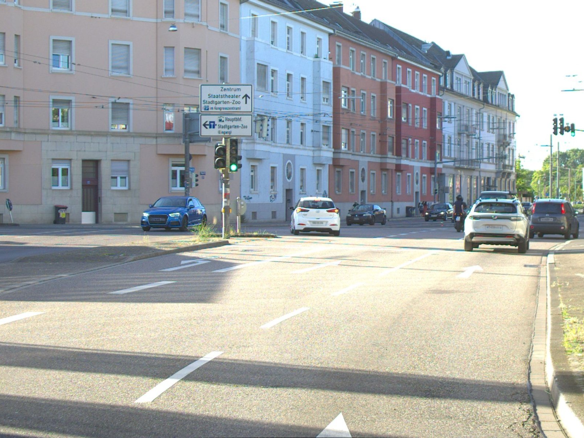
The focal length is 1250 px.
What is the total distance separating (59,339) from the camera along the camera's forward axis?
1303cm

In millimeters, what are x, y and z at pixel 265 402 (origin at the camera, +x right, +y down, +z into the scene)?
(-191, 1329, 9122)

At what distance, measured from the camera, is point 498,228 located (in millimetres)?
35094

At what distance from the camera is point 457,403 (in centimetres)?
913

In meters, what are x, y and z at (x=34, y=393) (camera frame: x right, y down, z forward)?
(-1.97, 1.32, 9.58)

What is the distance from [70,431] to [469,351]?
5.36 m

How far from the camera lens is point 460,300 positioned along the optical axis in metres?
18.5

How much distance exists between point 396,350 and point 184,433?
4742 millimetres

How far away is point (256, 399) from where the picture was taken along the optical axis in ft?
30.6

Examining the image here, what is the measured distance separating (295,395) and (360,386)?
704 millimetres

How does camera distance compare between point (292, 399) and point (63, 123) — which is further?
point (63, 123)

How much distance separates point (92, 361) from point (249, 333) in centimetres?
257

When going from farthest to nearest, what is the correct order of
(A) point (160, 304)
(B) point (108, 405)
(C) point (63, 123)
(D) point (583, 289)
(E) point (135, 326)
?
(C) point (63, 123)
(D) point (583, 289)
(A) point (160, 304)
(E) point (135, 326)
(B) point (108, 405)

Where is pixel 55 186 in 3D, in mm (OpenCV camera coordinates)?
(-13330, -1798, 70433)

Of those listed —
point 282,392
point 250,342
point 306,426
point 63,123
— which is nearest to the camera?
point 306,426

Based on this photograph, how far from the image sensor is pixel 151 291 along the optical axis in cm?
1884

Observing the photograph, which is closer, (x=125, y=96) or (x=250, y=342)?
(x=250, y=342)

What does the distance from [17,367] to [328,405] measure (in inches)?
133

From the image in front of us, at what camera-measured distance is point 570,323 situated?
14.0m

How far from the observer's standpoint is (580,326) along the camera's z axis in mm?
13524

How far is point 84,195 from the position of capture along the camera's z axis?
7141 centimetres

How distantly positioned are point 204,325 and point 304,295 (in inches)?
176

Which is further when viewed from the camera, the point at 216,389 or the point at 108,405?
the point at 216,389
